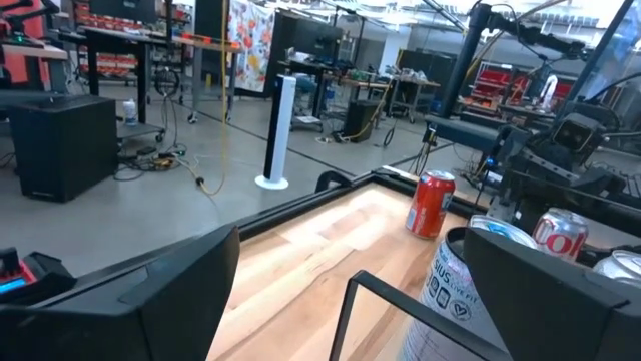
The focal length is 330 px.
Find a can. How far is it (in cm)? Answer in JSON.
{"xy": [435, 186], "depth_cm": 58.3}
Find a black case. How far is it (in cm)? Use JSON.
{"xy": [63, 126], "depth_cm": 176.3}
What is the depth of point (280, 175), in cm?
263.2
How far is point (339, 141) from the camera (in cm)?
411.5
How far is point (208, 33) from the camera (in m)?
3.57
